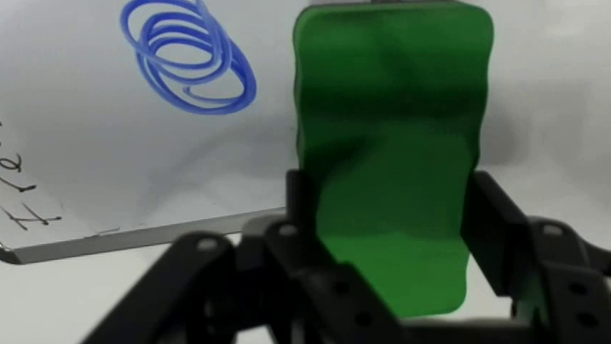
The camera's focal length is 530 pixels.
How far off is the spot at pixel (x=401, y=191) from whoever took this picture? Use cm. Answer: ~16.5 cm
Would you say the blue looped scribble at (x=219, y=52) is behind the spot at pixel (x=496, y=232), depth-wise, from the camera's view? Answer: yep
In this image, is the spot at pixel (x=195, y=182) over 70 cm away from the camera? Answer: nope
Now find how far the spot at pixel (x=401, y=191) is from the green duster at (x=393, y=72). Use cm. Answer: ~3.8 cm
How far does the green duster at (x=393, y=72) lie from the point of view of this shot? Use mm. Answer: ~148 mm
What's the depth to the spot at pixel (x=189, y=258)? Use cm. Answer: ~11.2 cm
